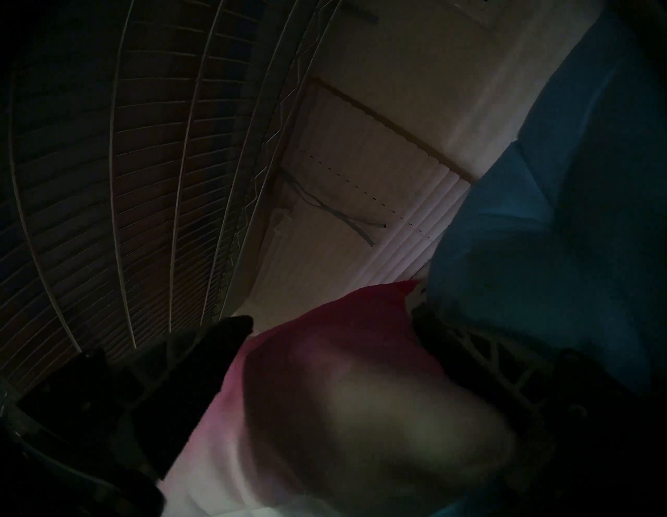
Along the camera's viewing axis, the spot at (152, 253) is 29.3 centimetres out.
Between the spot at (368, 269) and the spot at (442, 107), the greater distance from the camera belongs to the spot at (368, 269).
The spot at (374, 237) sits 52.7 centimetres from the camera.
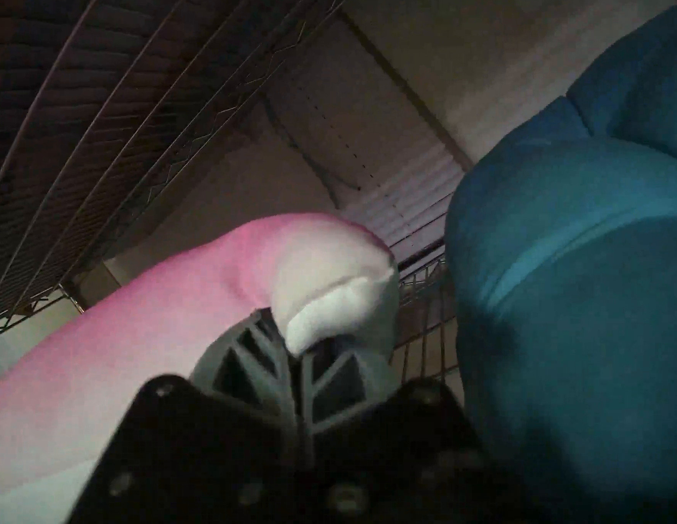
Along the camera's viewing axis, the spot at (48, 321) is 75.1 centimetres out.
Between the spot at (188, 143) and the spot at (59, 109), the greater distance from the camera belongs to the spot at (188, 143).
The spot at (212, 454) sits 6.3 centimetres from the camera.
